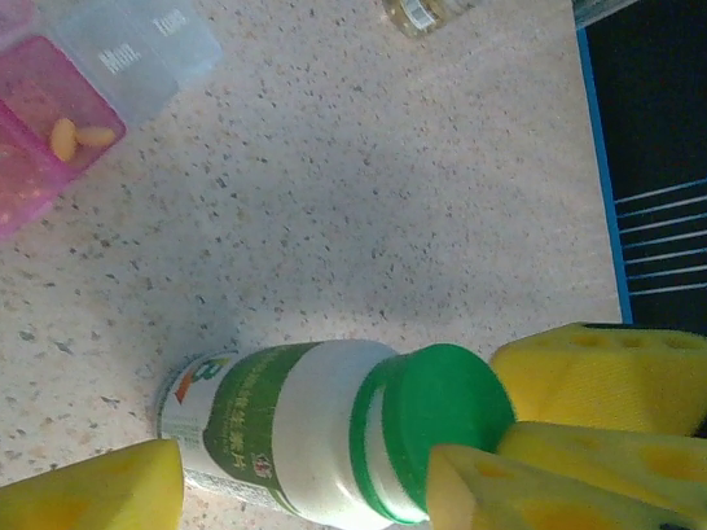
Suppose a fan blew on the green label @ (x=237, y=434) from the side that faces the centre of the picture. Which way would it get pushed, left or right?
Left
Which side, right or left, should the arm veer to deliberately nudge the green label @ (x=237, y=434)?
Left
